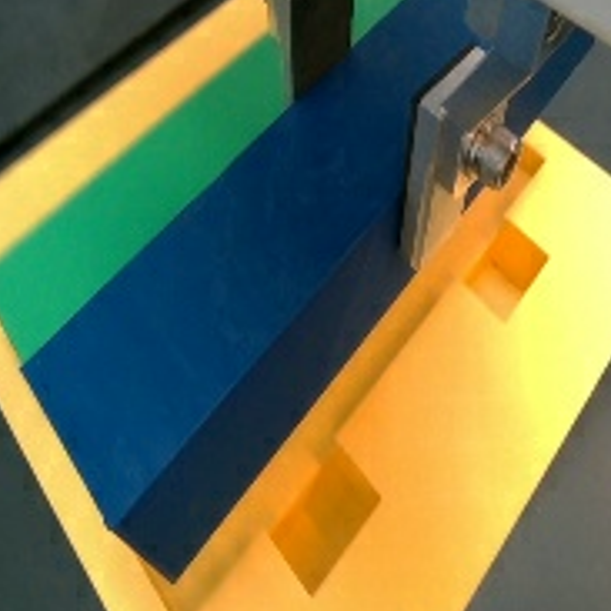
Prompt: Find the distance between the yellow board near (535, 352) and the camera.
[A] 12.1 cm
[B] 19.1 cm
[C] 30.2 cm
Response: [B] 19.1 cm

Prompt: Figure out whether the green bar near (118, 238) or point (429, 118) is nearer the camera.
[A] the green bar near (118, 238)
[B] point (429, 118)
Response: [B] point (429, 118)

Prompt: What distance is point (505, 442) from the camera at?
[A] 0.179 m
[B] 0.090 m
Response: [A] 0.179 m

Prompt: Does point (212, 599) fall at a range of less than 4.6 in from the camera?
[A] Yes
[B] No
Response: [B] No

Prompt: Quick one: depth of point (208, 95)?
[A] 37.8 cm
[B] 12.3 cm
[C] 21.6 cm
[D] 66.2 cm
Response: [C] 21.6 cm

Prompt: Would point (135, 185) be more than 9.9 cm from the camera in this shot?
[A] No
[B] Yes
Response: [B] Yes

